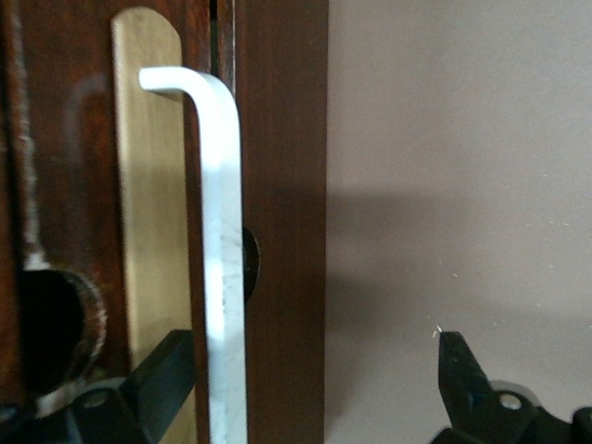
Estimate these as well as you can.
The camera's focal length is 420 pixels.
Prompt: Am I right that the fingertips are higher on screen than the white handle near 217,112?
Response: no

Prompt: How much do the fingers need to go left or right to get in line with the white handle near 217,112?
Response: left 0.030 meters

